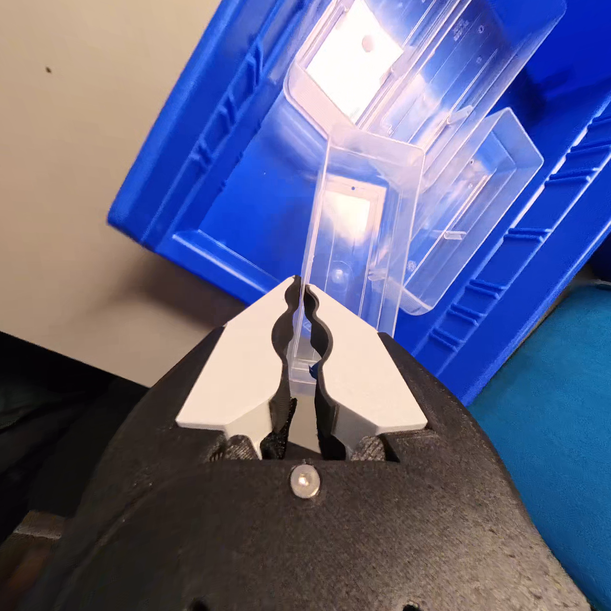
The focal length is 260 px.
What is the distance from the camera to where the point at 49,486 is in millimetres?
315

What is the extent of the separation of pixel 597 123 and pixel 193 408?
0.306 meters

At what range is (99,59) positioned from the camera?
0.503ft

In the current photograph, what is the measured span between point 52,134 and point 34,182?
0.104ft

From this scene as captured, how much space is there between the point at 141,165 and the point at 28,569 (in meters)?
1.674

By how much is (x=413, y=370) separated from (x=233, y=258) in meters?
0.146

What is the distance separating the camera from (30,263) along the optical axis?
17.4cm

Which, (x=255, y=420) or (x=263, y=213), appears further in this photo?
(x=263, y=213)

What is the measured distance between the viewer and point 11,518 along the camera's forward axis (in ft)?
0.935

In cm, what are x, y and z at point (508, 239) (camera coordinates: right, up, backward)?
(15.1, 4.9, -19.2)

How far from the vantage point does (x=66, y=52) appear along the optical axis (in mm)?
149

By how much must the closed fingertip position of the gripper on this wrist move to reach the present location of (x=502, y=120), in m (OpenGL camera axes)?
(0.138, 0.113, -0.024)

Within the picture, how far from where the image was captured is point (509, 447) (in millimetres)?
394

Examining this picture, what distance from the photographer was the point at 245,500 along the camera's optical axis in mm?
48

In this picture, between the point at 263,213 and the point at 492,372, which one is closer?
the point at 492,372

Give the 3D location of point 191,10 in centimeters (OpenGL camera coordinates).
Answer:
(-7.0, 18.0, -15.7)

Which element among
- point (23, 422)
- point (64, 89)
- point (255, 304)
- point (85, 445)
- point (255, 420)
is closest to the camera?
point (255, 420)

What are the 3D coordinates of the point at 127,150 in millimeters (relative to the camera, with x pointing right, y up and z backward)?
(-117, 102, -169)

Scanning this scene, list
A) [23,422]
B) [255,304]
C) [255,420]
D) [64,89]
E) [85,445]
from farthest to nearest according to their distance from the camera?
[85,445], [23,422], [64,89], [255,304], [255,420]

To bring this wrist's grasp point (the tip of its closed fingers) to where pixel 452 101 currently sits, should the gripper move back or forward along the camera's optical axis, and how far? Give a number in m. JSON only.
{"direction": "forward", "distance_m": 0.054}

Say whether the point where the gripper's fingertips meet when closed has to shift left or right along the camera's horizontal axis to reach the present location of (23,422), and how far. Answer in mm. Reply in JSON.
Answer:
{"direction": "left", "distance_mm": 256}

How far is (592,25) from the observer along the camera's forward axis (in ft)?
0.568

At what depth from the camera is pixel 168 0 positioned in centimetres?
15.3

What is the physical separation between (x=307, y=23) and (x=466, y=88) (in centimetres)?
13.8

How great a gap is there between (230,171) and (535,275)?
21.6cm

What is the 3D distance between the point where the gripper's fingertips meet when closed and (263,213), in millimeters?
78

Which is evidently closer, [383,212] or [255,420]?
[255,420]
